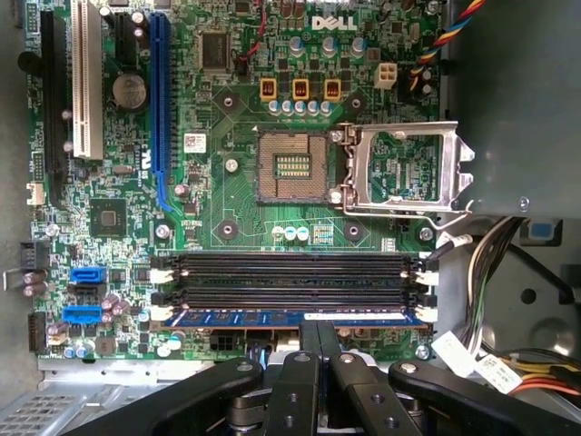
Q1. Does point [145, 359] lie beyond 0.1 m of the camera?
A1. yep

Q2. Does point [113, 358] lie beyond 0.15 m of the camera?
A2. yep

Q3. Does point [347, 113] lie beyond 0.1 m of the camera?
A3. yep

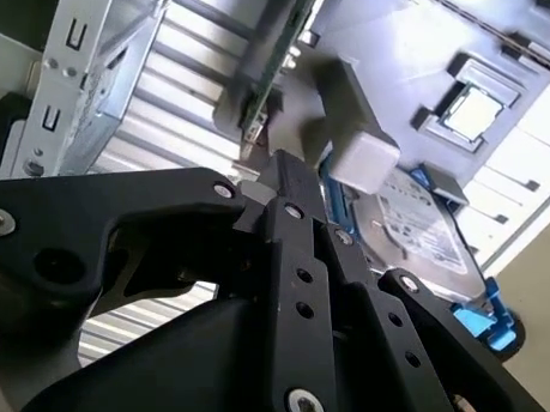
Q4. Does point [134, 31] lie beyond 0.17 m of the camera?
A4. yep

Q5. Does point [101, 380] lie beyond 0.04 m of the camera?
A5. yep

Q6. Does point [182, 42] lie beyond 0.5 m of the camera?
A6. nope

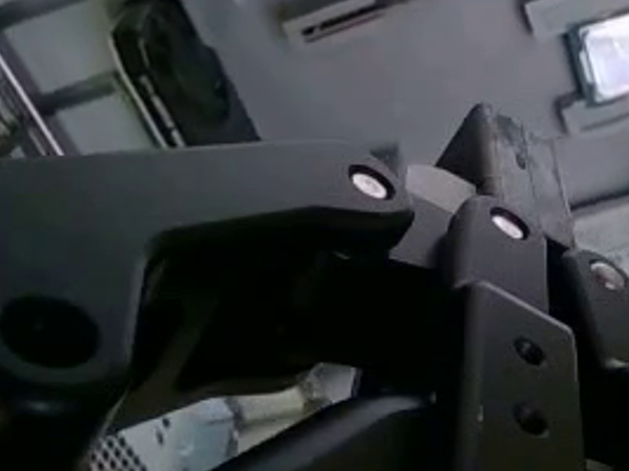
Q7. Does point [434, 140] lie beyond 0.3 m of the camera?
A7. yep

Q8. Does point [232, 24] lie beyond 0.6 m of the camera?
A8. nope

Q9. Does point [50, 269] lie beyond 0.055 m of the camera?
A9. yep

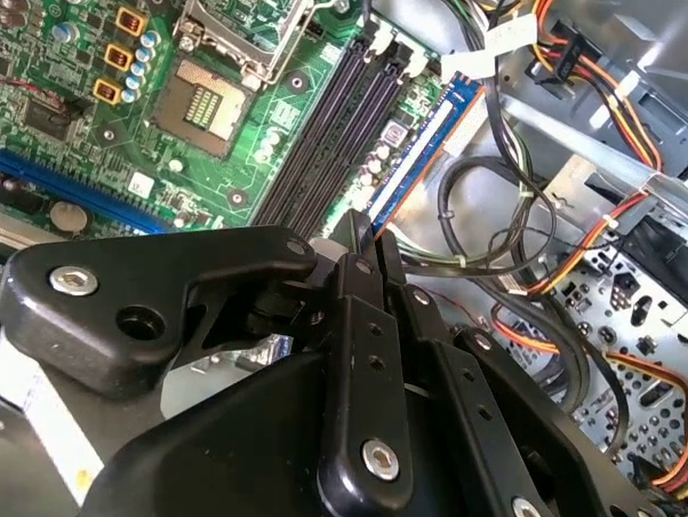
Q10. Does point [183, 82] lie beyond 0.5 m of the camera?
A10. nope

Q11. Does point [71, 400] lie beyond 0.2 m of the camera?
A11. nope

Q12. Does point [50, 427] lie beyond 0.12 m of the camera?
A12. nope

